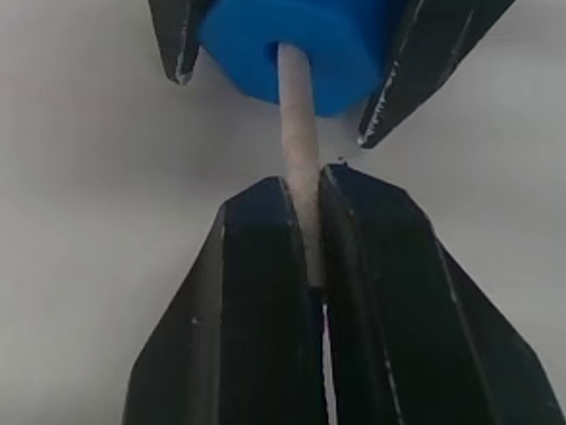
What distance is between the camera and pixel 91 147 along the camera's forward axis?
0.120 metres

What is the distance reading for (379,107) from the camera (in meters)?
0.113

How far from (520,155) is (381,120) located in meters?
0.028

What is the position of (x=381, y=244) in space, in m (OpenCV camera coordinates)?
(0.009, 0.003, 0.075)

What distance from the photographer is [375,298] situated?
2.74 inches

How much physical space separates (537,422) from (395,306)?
0.014 meters

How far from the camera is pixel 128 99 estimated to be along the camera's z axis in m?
0.124

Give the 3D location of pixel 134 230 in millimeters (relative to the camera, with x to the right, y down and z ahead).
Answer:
(-23, 3, 114)

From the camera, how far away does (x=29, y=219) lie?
0.375 ft

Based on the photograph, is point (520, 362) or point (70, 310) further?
point (70, 310)

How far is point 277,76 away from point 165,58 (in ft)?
0.057

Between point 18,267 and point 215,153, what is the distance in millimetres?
35

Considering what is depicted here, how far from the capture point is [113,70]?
0.413 ft

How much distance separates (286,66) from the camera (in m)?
0.108

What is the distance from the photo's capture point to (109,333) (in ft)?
0.355

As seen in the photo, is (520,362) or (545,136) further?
(545,136)
